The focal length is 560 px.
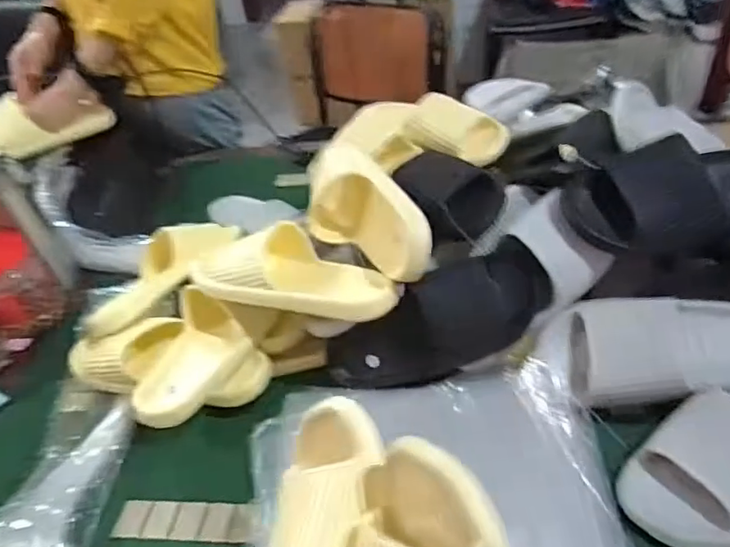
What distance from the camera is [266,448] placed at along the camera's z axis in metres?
0.583

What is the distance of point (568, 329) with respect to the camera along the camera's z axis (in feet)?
1.940

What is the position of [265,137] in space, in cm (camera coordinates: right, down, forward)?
(-21.6, -30.0, 124.4)

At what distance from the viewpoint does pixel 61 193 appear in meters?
0.997

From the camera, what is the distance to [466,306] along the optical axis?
632 millimetres

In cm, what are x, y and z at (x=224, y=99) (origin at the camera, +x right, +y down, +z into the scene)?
(-29.2, -36.4, 118.6)

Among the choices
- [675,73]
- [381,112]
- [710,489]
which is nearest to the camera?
[710,489]

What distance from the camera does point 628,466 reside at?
0.521 m

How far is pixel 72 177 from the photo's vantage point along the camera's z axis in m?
1.013

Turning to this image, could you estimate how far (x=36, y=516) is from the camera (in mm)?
556

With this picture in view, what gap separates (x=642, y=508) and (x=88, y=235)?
83.5cm

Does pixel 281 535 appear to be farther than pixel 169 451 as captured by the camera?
No

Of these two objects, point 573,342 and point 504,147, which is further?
point 504,147

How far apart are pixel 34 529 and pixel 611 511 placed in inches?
21.12

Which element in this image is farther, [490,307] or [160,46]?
[160,46]

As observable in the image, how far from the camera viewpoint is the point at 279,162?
112.2cm

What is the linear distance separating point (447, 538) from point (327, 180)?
1.468ft

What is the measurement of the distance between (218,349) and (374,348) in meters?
0.184

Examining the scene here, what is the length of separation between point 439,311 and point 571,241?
0.541 ft

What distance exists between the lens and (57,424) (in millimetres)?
679

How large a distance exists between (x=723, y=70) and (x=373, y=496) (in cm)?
121.5

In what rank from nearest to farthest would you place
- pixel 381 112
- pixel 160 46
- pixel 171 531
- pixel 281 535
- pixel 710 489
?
pixel 281 535 < pixel 710 489 < pixel 171 531 < pixel 381 112 < pixel 160 46

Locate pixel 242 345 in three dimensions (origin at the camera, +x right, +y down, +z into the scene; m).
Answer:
(-0.142, 0.084, 0.660)
